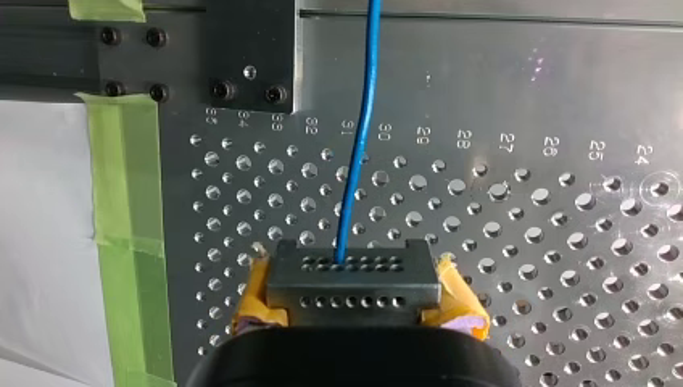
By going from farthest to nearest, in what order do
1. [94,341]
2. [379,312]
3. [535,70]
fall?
[94,341] > [535,70] > [379,312]

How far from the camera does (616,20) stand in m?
0.211

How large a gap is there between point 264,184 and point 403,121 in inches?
3.42

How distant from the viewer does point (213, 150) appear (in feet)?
0.919

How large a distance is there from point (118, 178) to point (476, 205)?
0.706ft

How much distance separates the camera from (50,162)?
31.4 cm

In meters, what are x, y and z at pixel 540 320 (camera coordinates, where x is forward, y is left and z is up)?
(0.256, -0.103, -0.059)

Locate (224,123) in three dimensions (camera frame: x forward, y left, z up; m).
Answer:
(0.273, 0.067, 0.047)

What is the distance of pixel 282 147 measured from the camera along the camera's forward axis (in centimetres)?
26.8

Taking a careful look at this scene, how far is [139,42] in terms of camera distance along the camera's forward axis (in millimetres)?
274

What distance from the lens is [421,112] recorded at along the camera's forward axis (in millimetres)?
243

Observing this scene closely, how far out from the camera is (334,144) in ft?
0.852

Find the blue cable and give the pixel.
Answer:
[363, 121]

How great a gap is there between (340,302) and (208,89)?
19.6 cm

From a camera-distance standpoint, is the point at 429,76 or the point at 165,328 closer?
the point at 429,76

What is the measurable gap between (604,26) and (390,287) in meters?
0.175

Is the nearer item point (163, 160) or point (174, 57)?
point (174, 57)

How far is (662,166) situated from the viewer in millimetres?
221
